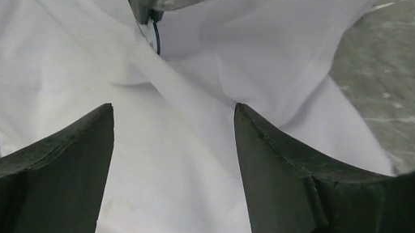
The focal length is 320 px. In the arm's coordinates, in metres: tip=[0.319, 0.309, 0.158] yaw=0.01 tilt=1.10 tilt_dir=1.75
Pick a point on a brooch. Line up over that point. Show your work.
Brooch: pixel (155, 37)
Going straight down, the gripper lands at: (231, 121)
Offset right in the image ~ -0.029 m
Offset up in the image ~ 0.050 m
Image right, in the arm's axes = (cos(yaw), sin(yaw)) = (cos(0.01), sin(0.01)) = (1.000, 0.010)
Image up, in the arm's axes = (-sin(yaw), cos(yaw)) = (-0.010, 1.000)
Move = offset right * image right + offset up * image up = -0.029 * (1.000, 0.010) + 0.050 * (-0.010, 1.000) = (-0.030, 0.050) m
Target = tip + move = (0.319, 0.309) + (-0.030, 0.050) = (0.289, 0.359) m
Distance to move = sqrt((-0.030)**2 + 0.050**2) = 0.058 m
Lined up to begin with (within 0.02 m)? 0.058 >= 0.02, so no
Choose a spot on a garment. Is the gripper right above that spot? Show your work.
Garment: pixel (186, 186)
Going straight down, the gripper lands at: (231, 121)
Offset right in the image ~ -0.042 m
Offset up in the image ~ -0.058 m
Image right, in the arm's axes = (cos(yaw), sin(yaw)) = (cos(0.01), sin(0.01)) = (1.000, 0.010)
Image up, in the arm's axes = (-sin(yaw), cos(yaw)) = (-0.010, 1.000)
Move = offset right * image right + offset up * image up = -0.042 * (1.000, 0.010) + (-0.058) * (-0.010, 1.000) = (-0.041, -0.058) m
Target = tip + move = (0.319, 0.309) + (-0.041, -0.058) = (0.278, 0.251) m
Distance to move = sqrt((-0.041)**2 + (-0.058)**2) = 0.071 m
Lined up (within 0.02 m)? 0.071 >= 0.02, so no
